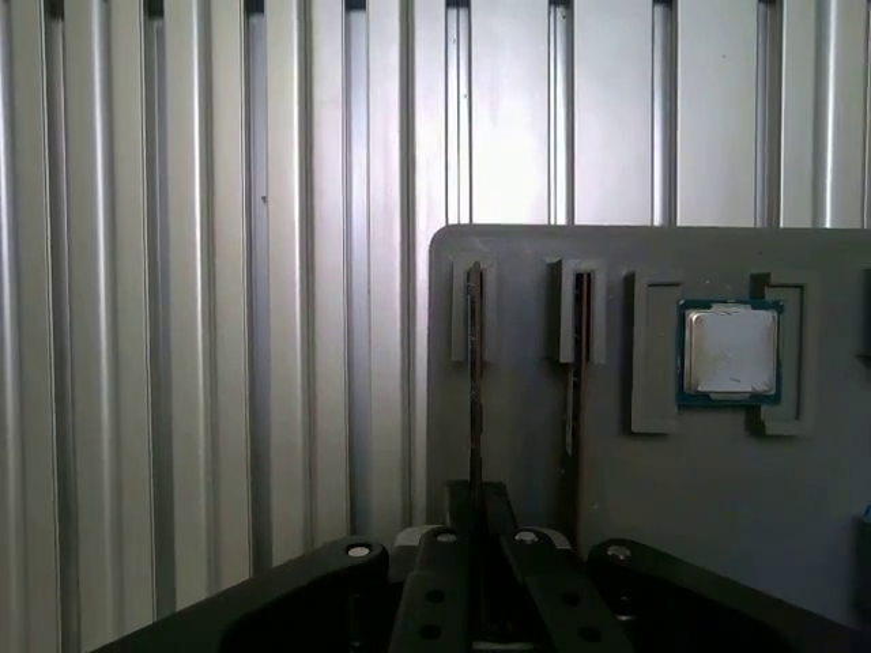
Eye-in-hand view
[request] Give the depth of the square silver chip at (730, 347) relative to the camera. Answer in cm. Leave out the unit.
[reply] 18.5
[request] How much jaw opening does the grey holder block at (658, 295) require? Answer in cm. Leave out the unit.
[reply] 1.5
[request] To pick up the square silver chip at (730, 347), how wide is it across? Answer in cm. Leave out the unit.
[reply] 3.2
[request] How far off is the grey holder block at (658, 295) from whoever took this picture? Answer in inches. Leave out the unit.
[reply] 7.4
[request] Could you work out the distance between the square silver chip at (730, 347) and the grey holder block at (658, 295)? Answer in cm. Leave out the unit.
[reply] 3.0
